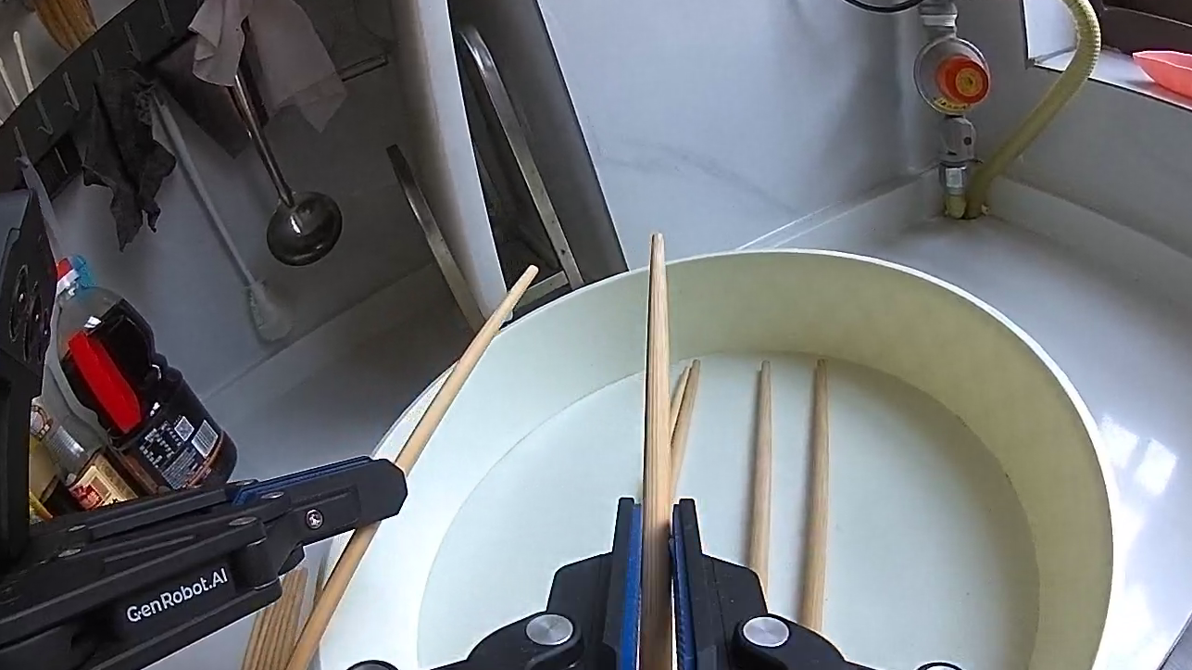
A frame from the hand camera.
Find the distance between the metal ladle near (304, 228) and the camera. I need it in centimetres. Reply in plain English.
The metal ladle near (304, 228) is at a depth of 40.5 cm.
